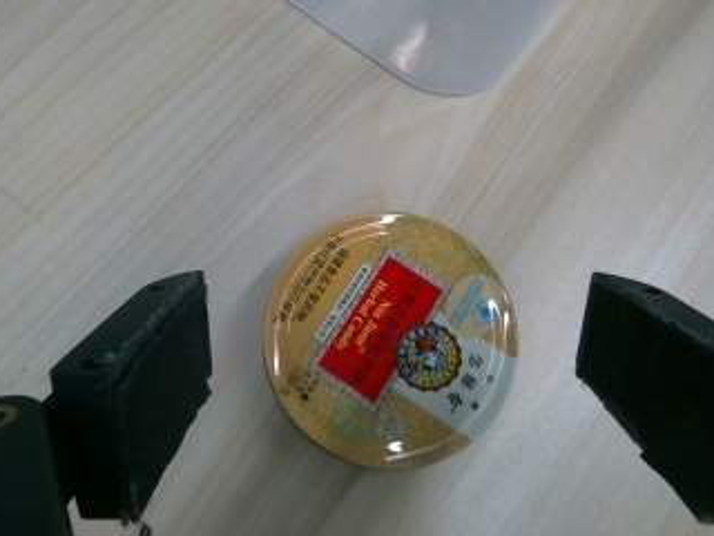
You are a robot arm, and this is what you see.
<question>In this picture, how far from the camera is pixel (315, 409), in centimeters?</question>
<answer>12.5</answer>
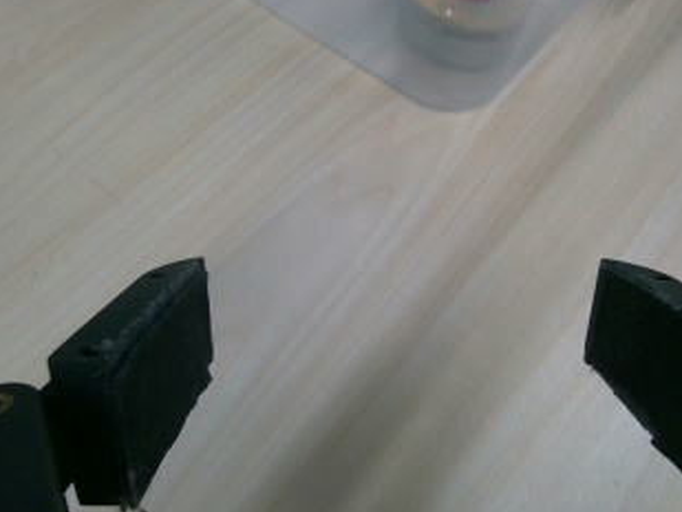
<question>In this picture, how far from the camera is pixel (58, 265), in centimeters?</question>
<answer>19.1</answer>
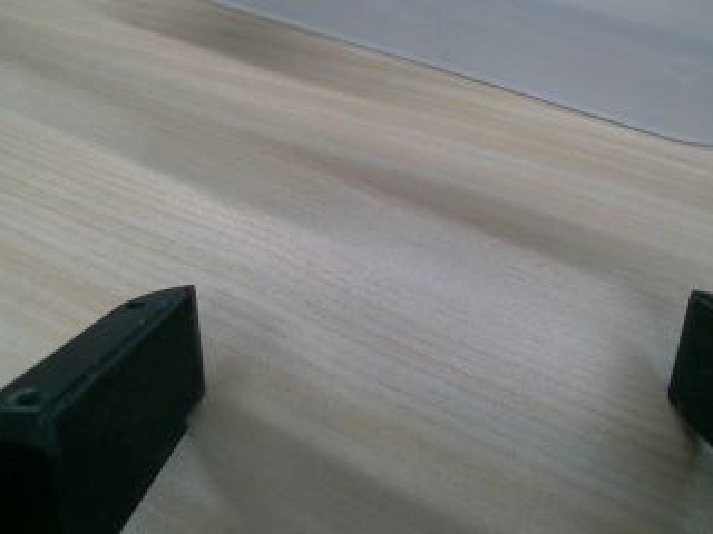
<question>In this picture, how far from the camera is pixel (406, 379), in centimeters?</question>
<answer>10.0</answer>
